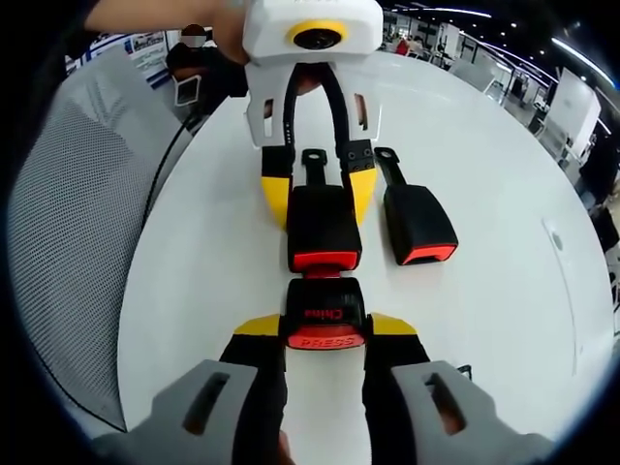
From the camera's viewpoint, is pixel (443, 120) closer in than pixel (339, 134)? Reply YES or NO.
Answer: NO
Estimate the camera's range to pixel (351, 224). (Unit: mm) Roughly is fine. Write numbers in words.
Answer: one hundred forty-eight millimetres
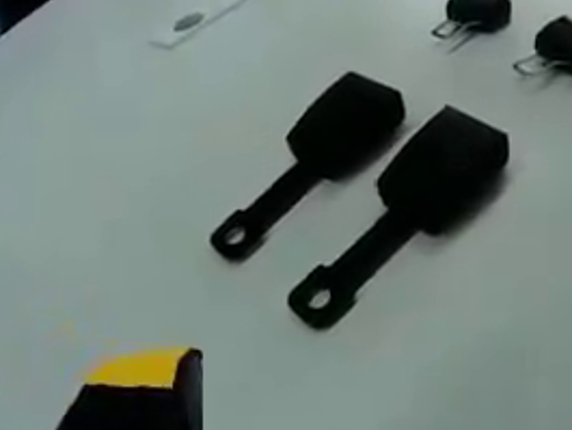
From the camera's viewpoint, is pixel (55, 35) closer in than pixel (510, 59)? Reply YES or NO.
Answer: NO
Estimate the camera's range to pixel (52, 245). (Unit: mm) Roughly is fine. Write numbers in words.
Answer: three hundred twenty-five millimetres
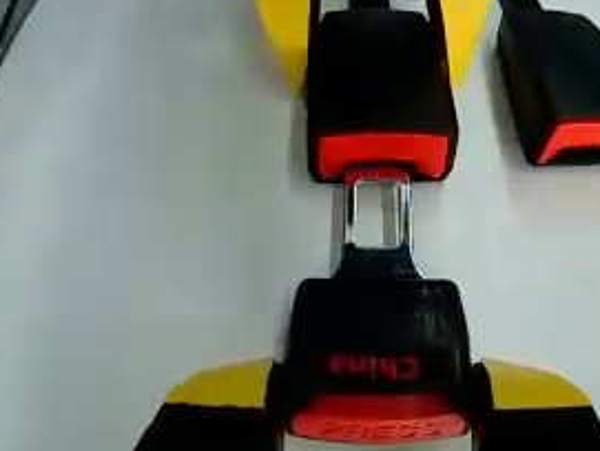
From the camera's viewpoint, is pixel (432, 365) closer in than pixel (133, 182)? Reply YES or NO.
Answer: YES
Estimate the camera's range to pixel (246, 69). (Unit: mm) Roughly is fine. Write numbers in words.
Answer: two hundred one millimetres
